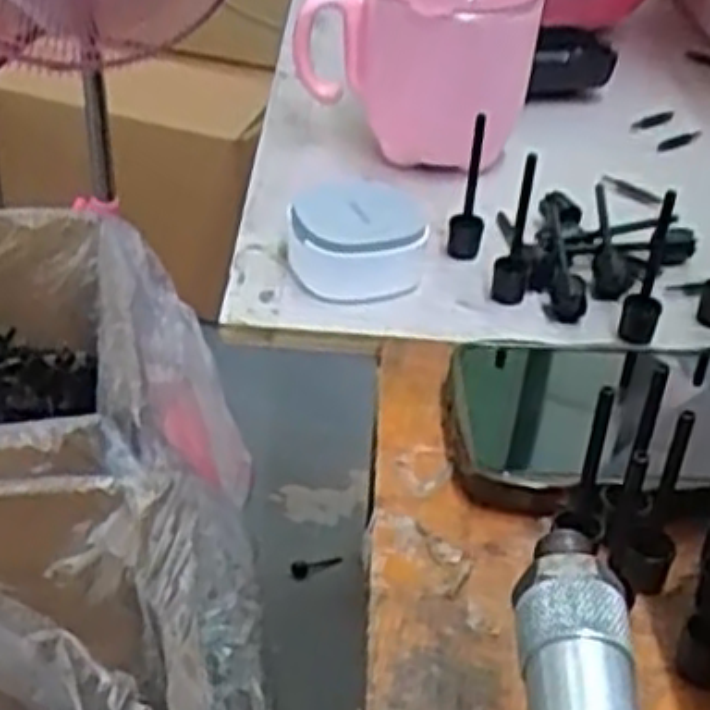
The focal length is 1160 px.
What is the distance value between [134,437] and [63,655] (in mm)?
159

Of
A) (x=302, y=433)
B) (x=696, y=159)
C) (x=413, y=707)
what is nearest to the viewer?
(x=413, y=707)

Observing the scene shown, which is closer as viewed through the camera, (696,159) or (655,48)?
(696,159)

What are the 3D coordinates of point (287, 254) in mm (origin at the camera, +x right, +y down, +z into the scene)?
(-28, -42, 480)

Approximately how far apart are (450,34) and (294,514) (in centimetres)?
93.6

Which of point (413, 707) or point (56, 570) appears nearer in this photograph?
point (413, 707)

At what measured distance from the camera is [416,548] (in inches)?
13.98

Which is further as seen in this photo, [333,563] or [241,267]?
[333,563]

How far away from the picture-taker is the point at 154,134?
1.574m

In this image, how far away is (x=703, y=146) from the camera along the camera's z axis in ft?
1.924

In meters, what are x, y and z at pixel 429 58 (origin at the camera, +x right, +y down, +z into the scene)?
(0.034, -0.136, 0.538)

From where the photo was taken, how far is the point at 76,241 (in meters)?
1.037

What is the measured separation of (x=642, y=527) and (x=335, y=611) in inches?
38.24

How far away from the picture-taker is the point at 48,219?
1032mm

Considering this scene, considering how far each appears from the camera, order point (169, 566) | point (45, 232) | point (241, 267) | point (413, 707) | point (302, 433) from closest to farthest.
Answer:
point (413, 707) < point (241, 267) < point (169, 566) < point (45, 232) < point (302, 433)

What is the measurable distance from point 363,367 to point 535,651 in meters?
1.103

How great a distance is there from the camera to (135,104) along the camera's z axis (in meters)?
1.562

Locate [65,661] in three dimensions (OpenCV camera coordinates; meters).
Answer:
(-0.196, 0.207, 0.771)

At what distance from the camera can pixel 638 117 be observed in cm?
61.5

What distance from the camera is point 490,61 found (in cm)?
55.9

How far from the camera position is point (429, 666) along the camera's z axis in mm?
319

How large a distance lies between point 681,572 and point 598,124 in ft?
1.102

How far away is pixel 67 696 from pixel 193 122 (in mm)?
934
